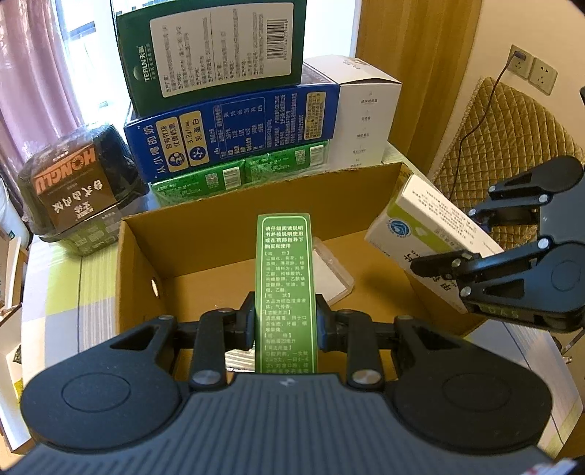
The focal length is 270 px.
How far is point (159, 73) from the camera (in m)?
0.225
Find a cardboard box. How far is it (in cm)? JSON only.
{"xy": [197, 136], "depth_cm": 30.3}
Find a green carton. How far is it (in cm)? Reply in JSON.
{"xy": [285, 291], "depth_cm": 13.0}
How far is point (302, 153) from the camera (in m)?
0.386
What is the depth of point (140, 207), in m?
0.346
